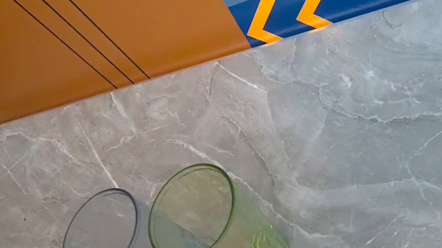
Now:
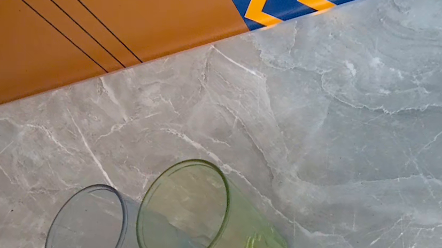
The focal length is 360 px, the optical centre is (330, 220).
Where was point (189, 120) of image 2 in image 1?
[195, 132]
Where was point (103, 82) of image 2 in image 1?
[113, 97]
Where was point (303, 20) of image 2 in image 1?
[302, 37]
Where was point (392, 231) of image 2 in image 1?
[386, 231]
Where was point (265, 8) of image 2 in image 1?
[266, 27]
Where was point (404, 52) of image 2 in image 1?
[396, 65]
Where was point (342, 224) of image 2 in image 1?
[340, 226]
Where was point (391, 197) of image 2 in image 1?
[385, 200]
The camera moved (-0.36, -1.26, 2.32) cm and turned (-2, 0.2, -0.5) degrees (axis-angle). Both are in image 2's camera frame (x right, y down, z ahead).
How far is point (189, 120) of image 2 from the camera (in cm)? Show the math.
In image 1: (195, 132)
Lens distortion: small, but non-square pixels can throw off triangulation
Depth by eye ≈ 50.1 cm
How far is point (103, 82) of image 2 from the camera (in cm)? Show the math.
In image 1: (113, 97)
Lens distortion: small, but non-square pixels can throw off triangulation
Depth by eye ≈ 58.5 cm
